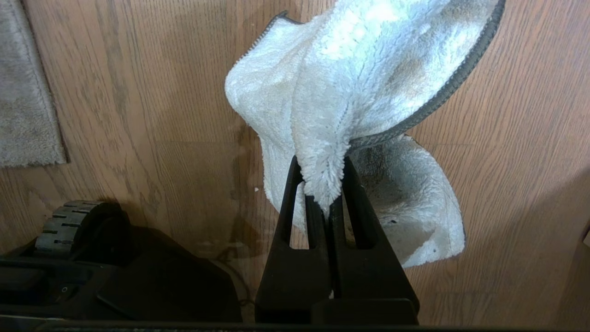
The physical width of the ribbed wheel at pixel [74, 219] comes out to 5.8 centimetres.
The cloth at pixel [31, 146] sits 44.8 centimetres from the camera.
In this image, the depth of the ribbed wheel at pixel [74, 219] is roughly 41.4 centimetres.
